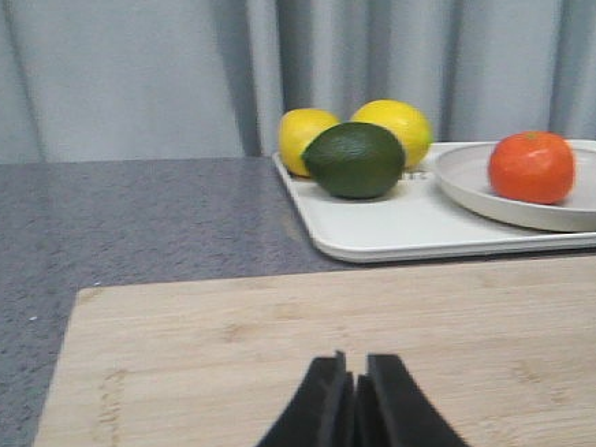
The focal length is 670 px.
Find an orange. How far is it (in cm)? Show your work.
Location: (532, 167)
Opposite edges: (488, 167), (574, 167)
Apparent span = 574 - 488 = 86 px
True span ≈ 6.8 cm
Distance from the camera = focal length × true span / apparent span = 670 × 6.8 / 86 = 53.0 cm
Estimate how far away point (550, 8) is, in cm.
72.8
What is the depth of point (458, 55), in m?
0.770
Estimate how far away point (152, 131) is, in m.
0.659
